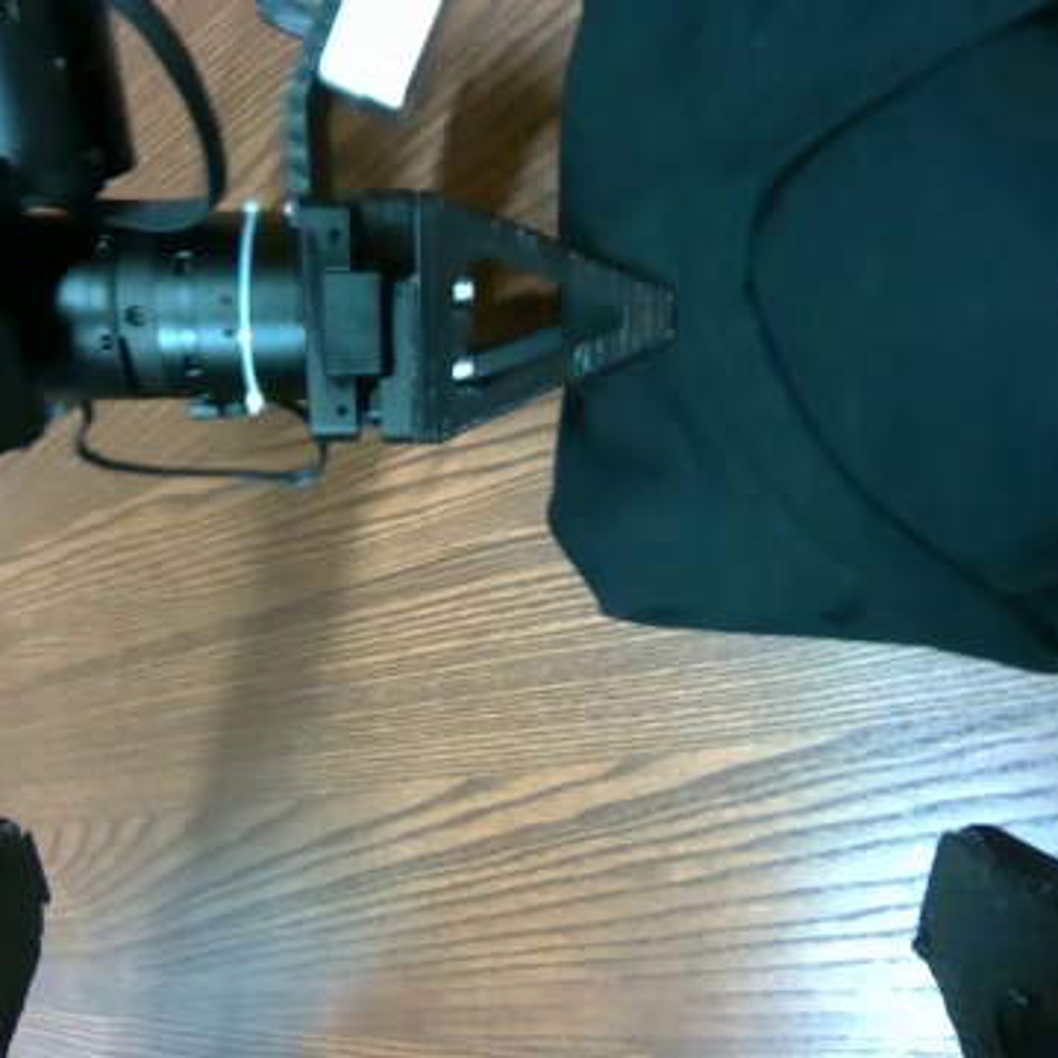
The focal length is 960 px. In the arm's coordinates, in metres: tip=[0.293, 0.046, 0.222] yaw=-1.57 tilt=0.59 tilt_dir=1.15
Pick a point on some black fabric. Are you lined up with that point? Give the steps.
Black fabric: pixel (906, 456)
Spot straight below the gripper: (875, 521)
Gap right in the image ≈ 0.006 m
Gap up in the image ≈ 0.019 m
Image right, in the arm's axes = (cos(yaw), sin(yaw)) = (cos(-1.57), sin(-1.57)) = (0.001, -1.000)
Image up, in the arm's axes = (-sin(yaw), cos(yaw)) = (1.000, 0.001)
Move = gap right × image right + gap up × image up = 0.006 × (0.001, -1.000) + 0.019 × (1.000, 0.001) = (0.019, -0.006) m
Goal = tip + move = (0.293, 0.046) + (0.019, -0.006) = (0.312, 0.040) m
Distance to move = √(0.019² + (-0.006)²) = 0.01992 m
Lined up (within 0.02 m)? 0.01992 < 0.02, so yes
